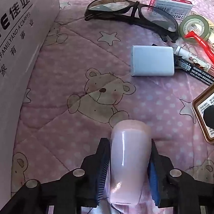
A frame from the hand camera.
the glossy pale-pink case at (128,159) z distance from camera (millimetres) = 85
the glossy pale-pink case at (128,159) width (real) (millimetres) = 23
